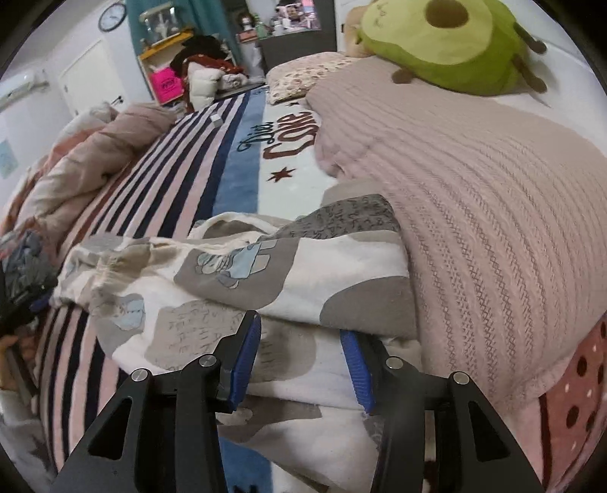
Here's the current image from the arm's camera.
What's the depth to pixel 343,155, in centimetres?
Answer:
Approx. 24.6 cm
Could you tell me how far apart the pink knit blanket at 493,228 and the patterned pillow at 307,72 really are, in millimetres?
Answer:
Approx. 726 mm
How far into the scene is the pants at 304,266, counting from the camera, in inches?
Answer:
Approx. 4.5 in
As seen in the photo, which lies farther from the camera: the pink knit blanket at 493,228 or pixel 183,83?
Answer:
Pixel 183,83
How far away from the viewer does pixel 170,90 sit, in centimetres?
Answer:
Approx. 173.9 cm
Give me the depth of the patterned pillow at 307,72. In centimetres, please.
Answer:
Approx. 55.1 cm
